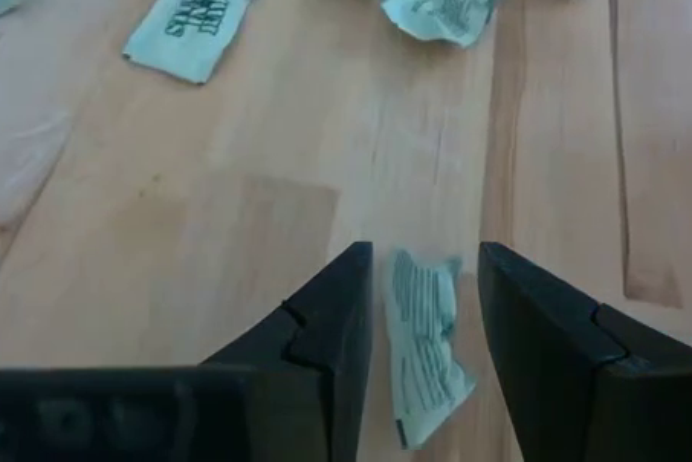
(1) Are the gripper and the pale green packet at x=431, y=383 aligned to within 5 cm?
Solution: yes
